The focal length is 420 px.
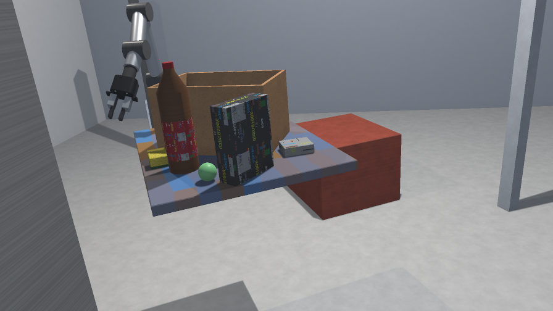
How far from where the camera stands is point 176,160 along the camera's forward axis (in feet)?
3.936

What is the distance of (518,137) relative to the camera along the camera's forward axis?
2.339 metres

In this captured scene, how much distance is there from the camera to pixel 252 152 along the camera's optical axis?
3.716 feet

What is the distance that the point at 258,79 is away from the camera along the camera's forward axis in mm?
1474

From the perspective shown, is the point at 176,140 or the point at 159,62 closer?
the point at 176,140

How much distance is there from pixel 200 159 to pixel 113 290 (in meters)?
1.158

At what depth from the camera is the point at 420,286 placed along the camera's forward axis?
1.945 meters

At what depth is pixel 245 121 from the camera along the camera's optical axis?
109.1cm

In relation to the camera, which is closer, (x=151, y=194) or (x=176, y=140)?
(x=151, y=194)

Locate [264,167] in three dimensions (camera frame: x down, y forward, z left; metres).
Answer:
(0.034, 1.184, 0.034)

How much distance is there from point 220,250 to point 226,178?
1326 millimetres

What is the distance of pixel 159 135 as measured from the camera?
1.369 m

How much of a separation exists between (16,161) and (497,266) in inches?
86.19

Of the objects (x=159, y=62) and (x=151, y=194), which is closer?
(x=151, y=194)

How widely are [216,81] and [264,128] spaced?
0.448m

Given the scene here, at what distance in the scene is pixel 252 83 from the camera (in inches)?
58.51

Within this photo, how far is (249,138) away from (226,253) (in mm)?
1348

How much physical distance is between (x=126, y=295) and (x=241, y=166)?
4.270 ft

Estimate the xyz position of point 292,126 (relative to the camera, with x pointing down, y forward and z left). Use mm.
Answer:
(-109, 1578, -61)

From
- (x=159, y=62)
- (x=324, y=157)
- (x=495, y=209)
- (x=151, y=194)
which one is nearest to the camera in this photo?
(x=151, y=194)

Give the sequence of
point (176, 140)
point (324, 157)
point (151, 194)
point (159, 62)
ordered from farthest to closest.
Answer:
point (159, 62) > point (324, 157) > point (176, 140) > point (151, 194)

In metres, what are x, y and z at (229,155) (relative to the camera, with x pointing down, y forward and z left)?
(-0.001, 1.079, 0.120)

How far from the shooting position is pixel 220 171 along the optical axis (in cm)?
112.3
